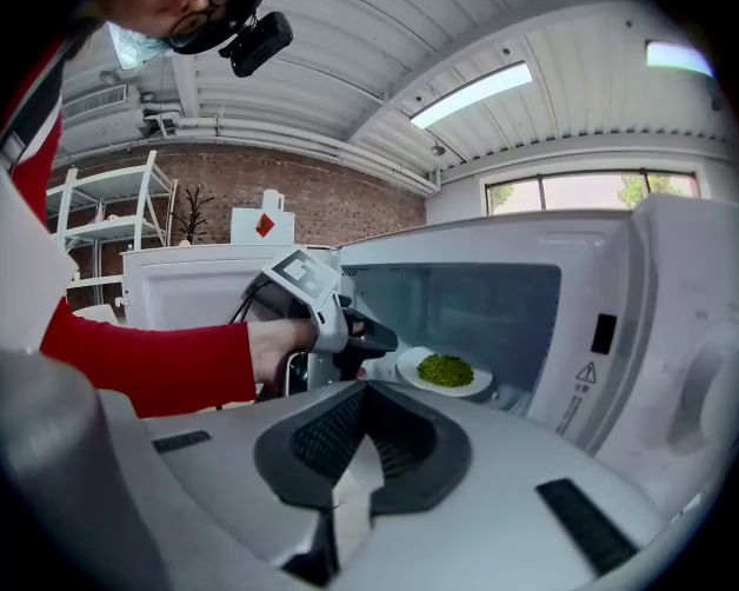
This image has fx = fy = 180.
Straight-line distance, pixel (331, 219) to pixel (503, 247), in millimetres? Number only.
2330

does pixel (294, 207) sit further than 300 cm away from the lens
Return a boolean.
false

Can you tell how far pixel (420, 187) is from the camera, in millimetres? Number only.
2695

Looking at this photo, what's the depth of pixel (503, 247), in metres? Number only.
0.094

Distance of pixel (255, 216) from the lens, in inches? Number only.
45.8

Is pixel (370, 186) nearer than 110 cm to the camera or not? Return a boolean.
false

